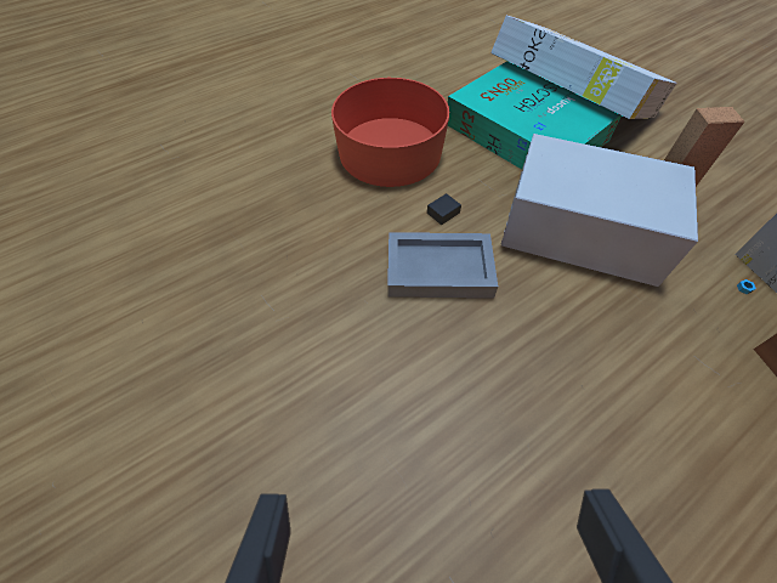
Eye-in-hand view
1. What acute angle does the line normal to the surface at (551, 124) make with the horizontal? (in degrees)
~90 degrees.
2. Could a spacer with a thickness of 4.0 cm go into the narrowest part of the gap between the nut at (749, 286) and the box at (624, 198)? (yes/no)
Yes.
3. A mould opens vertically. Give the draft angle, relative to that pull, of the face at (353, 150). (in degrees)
~3 degrees.
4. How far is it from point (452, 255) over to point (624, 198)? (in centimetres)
~13.3 cm.
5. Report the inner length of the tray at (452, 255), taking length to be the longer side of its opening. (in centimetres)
~6.8 cm.
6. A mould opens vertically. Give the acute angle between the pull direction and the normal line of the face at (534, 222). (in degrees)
~90 degrees.
